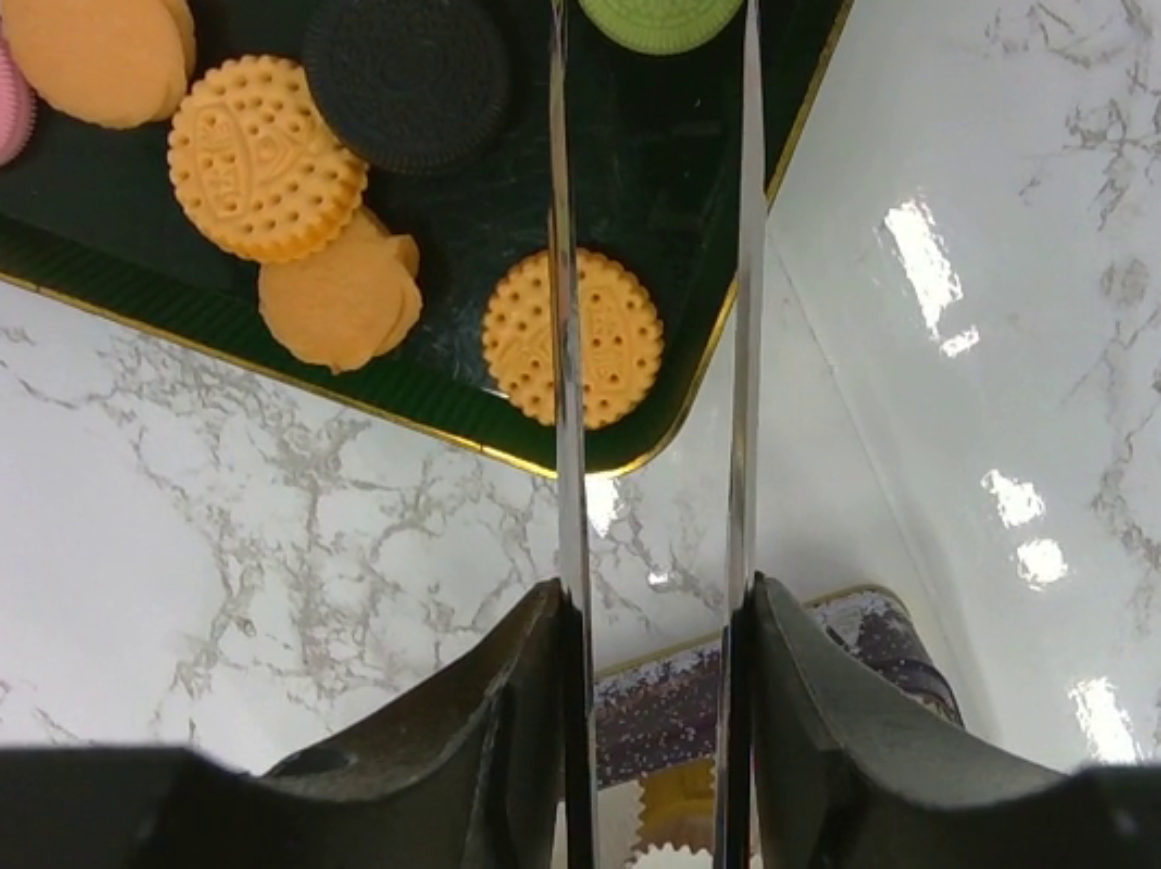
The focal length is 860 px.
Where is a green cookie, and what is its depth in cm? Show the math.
Position in the image: (657, 9)
Edges: (585, 9), (735, 9)
Apparent size = 735 - 585 = 150 px
True size ≈ 2.9 cm
Depth = focal length · true size / apparent size = 860 · 2.9 / 150 = 16.6 cm
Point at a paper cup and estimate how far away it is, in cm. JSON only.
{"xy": [618, 824], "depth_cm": 25.4}
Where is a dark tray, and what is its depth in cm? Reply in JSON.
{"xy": [81, 224], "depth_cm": 22.9}
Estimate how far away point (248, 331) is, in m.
0.226
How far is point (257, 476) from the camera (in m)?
0.256
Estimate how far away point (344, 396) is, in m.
0.221
